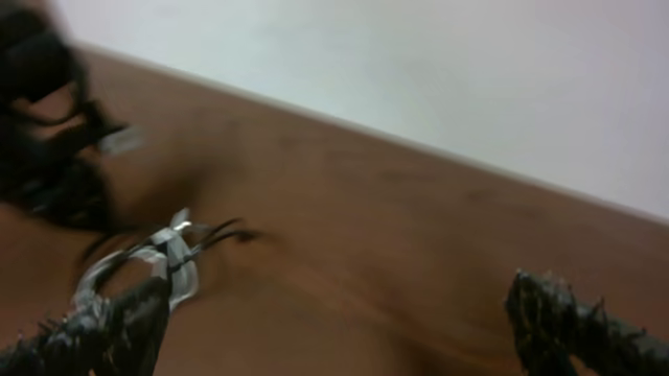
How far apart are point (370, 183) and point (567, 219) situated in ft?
0.950

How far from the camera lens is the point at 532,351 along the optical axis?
84mm

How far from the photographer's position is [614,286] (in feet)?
1.356

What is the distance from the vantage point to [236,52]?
648mm

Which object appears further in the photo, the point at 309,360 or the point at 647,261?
the point at 647,261

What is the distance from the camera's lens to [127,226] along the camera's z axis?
18.10 inches

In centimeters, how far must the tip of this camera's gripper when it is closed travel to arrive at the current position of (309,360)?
28.8

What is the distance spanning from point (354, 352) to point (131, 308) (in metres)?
0.316

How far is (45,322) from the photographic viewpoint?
1.195ft

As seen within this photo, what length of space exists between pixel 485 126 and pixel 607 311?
11.23 inches

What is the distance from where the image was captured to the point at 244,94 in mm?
704

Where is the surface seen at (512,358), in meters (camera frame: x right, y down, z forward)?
(0.189, 0.180, 0.350)

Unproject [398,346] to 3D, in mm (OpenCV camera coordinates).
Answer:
(71, 169, 356)

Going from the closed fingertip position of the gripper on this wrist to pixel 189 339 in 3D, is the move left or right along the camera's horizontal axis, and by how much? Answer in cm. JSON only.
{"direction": "left", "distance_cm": 15.0}

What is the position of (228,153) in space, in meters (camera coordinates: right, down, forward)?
(-0.174, -0.057, 0.574)

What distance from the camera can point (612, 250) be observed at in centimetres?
45.2

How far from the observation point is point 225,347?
1.152ft

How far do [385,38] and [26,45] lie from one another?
41.8 centimetres

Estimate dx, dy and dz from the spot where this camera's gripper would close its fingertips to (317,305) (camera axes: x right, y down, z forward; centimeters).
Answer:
(-1.6, 10.1, 29.1)

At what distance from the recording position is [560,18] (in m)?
0.405

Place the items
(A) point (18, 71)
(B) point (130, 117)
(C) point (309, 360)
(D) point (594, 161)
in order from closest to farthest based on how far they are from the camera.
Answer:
(A) point (18, 71) < (C) point (309, 360) < (D) point (594, 161) < (B) point (130, 117)

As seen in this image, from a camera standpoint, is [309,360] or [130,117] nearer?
[309,360]

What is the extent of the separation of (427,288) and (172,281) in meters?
0.304

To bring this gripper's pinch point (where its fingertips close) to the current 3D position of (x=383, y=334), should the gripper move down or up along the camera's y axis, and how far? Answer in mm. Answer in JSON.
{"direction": "down", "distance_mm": 125}

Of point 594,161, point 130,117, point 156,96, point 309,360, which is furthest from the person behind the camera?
point 156,96

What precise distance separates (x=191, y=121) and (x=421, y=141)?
1.391 feet
